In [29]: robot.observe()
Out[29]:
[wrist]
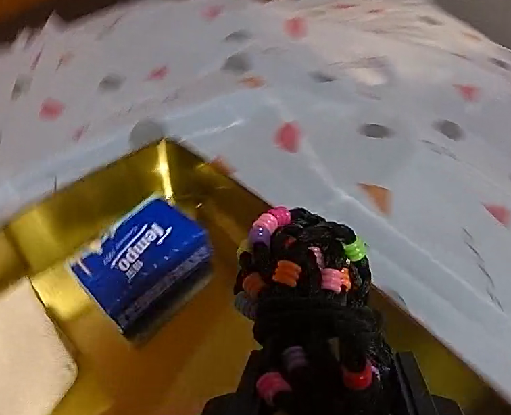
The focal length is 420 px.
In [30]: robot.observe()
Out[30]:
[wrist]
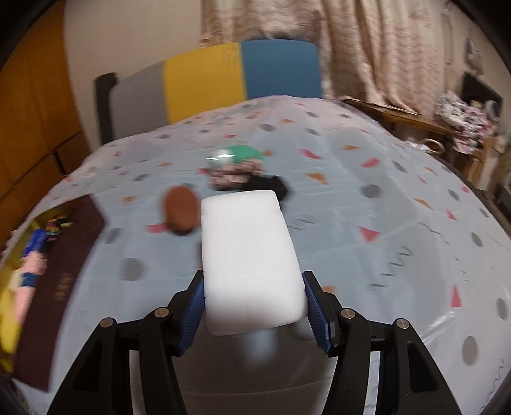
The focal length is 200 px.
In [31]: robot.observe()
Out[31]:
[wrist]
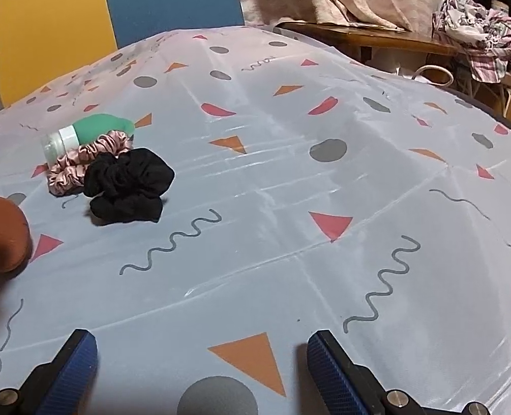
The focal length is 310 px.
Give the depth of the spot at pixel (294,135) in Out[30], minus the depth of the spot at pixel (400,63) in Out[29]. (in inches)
-3.4 inches
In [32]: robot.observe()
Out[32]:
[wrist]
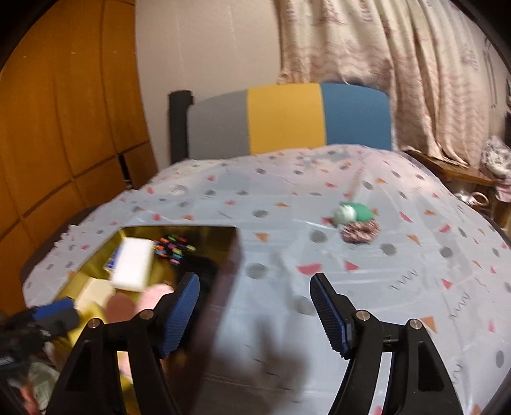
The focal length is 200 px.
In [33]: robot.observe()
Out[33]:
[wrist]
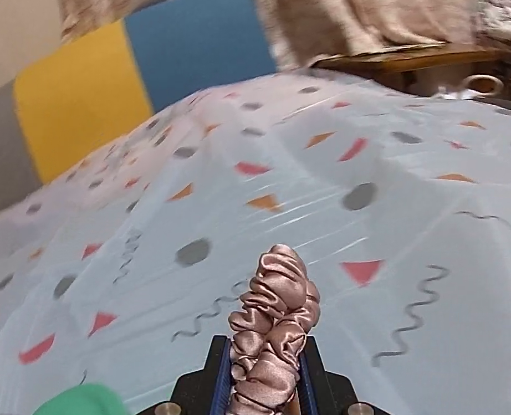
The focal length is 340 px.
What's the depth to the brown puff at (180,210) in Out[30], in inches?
8.0 inches
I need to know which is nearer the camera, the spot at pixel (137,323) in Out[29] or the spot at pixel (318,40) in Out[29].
the spot at pixel (137,323) in Out[29]
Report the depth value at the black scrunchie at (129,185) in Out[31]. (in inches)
7.0 inches
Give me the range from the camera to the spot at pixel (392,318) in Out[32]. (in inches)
7.1 inches
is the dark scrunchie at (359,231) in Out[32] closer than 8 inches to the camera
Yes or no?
no
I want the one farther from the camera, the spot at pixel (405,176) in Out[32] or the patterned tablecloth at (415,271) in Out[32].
the spot at pixel (405,176) in Out[32]
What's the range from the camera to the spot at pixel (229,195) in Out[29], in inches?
9.9 inches
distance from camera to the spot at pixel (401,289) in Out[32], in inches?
8.4 inches
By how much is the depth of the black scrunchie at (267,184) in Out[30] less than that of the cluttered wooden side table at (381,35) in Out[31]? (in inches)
21.6 inches
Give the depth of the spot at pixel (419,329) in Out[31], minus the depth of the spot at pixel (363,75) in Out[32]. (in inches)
-23.3 inches
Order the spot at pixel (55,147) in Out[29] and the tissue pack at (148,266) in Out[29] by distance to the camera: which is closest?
the tissue pack at (148,266) in Out[29]
